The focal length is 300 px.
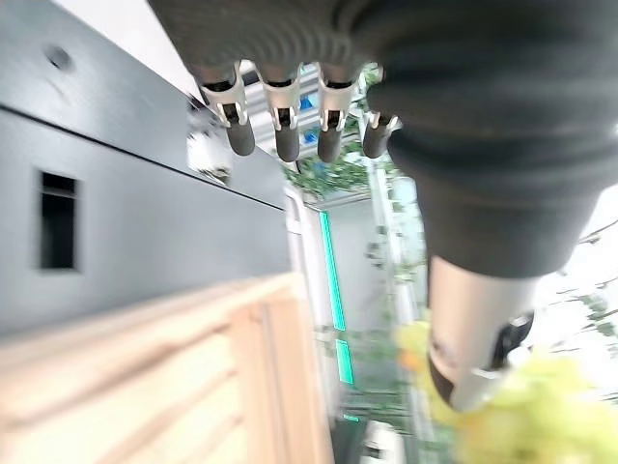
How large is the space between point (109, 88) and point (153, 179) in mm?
108

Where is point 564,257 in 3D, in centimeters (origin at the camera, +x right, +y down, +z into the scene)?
(5.2, 0.2, 6.3)

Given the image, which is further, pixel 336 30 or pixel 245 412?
pixel 245 412

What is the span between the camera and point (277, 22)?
6.3cm

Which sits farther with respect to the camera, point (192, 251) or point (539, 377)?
point (192, 251)

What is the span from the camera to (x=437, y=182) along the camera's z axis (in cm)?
6.2

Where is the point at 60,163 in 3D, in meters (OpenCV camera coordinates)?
(-0.242, -0.080, 0.287)

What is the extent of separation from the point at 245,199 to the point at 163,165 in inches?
8.40

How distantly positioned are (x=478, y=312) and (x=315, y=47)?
73mm

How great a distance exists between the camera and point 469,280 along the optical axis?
2.78 inches

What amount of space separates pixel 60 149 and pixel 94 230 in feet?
0.27

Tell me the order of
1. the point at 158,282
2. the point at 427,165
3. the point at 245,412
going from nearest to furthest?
the point at 427,165, the point at 158,282, the point at 245,412

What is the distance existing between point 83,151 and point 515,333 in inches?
15.37

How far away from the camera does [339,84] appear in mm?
128

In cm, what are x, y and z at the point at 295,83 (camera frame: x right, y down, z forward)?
(-0.8, -7.0, 12.9)

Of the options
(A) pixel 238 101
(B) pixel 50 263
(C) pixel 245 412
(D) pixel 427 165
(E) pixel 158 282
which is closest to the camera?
(D) pixel 427 165

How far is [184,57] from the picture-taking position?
0.08 metres

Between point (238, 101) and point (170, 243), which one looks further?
point (170, 243)

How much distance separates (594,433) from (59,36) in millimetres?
496

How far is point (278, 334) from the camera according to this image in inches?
18.62

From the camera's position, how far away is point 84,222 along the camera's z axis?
0.980 ft

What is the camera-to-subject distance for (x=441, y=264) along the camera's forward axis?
0.244ft

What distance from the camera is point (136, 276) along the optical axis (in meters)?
0.34
